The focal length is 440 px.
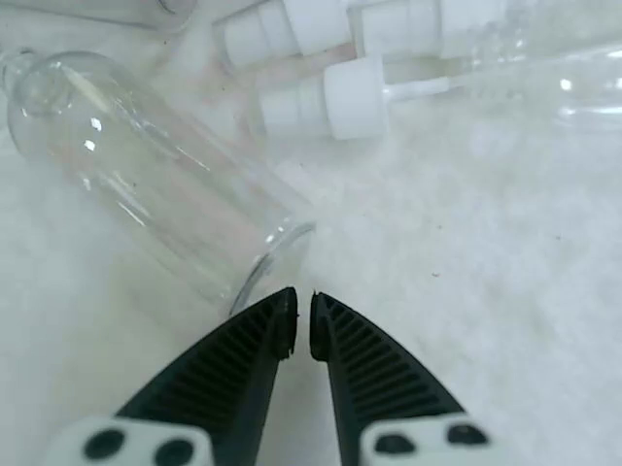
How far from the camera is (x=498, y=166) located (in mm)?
133

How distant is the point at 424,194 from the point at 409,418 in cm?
7.4

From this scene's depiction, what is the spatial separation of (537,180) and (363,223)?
0.054 metres

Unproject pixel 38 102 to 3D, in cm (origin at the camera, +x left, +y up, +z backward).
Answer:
(9.9, 4.7, -15.6)

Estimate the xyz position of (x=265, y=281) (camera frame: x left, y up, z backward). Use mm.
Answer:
(17, -16, -145)

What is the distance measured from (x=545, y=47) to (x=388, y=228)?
2.79 inches

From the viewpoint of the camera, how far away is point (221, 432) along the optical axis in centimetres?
7.9

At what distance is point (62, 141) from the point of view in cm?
15.5

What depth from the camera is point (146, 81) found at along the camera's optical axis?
154 mm

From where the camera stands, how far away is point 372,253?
139 mm

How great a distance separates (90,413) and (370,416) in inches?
4.42

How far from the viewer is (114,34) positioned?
0.509 feet

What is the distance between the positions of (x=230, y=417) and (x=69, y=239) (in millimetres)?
107

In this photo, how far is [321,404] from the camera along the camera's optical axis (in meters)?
0.140

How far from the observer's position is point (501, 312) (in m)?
0.132

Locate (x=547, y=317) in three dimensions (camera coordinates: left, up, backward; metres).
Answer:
(-0.068, -0.025, -0.130)

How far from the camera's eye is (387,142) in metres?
0.140

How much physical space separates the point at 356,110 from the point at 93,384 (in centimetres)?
12.7
